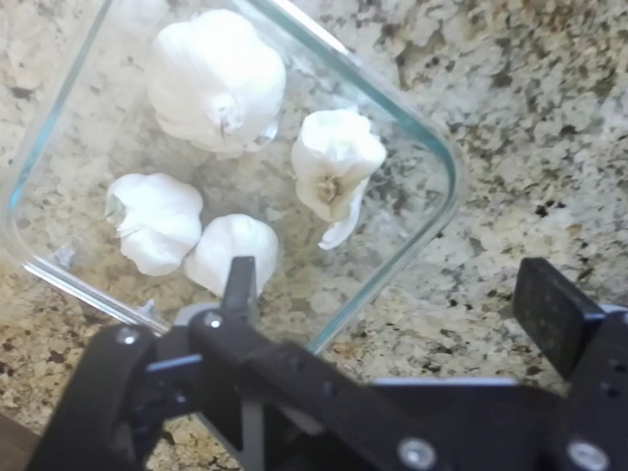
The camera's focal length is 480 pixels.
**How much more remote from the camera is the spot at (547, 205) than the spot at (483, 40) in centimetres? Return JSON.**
{"answer_cm": 4}

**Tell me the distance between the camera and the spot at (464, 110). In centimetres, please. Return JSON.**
{"answer_cm": 25}

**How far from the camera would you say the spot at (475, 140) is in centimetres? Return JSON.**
{"answer_cm": 26}

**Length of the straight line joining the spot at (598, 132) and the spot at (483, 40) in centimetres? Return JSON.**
{"answer_cm": 8}

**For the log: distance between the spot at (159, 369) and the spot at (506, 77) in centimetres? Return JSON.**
{"answer_cm": 22}

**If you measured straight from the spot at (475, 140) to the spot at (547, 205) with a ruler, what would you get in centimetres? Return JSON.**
{"answer_cm": 6}

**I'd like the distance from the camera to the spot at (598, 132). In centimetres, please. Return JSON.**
{"answer_cm": 26}

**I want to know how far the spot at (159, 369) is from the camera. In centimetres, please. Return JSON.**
{"answer_cm": 11}

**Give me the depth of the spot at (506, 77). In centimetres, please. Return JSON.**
{"answer_cm": 24}

